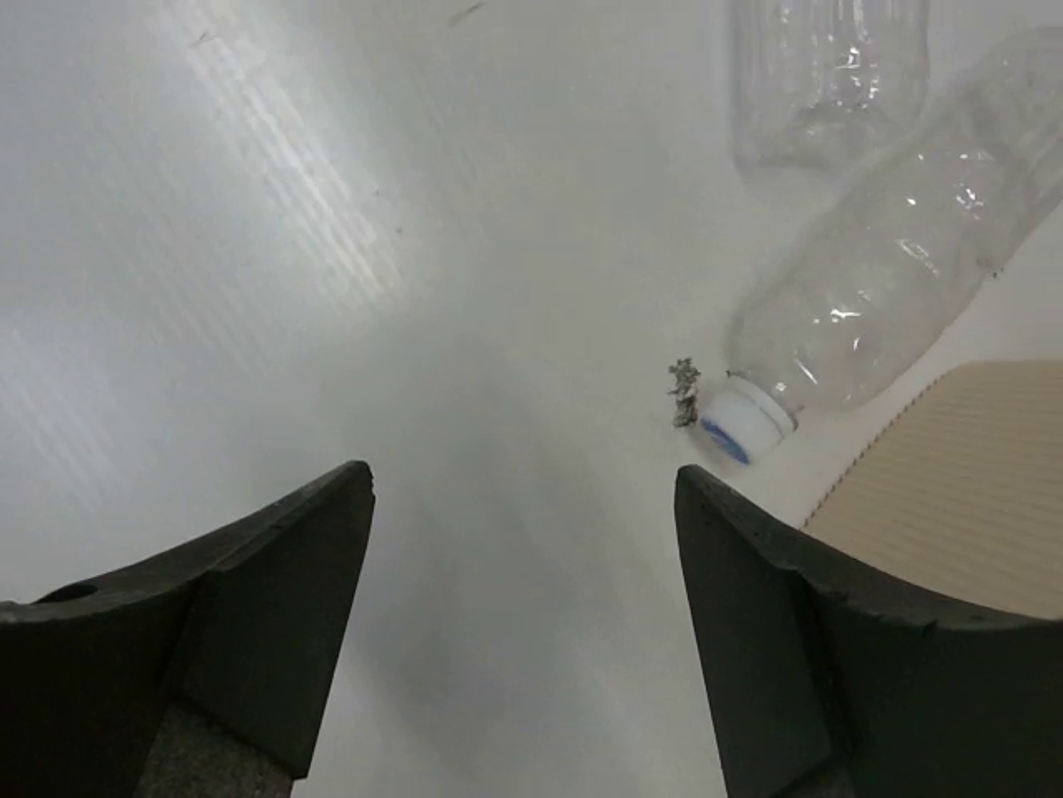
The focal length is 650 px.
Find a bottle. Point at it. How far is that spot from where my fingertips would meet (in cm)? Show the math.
Where the fingertips would meet: at (520, 478), depth ≈ 14.9 cm
Bottle: at (884, 273), depth ≈ 25.5 cm
Forward = object depth - fingertip depth = 25.5 - 14.9 = 10.6 cm
Right of the fingertips ≈ 13.9 cm
Down from the fingertips ≈ -6.7 cm
Distance = √(forward² + right² + down²) = √(10.6² + 13.9² + (-6.7)²) = 18.7 cm
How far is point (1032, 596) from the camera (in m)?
0.193
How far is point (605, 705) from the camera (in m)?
0.289
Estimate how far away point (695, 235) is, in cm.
27.5
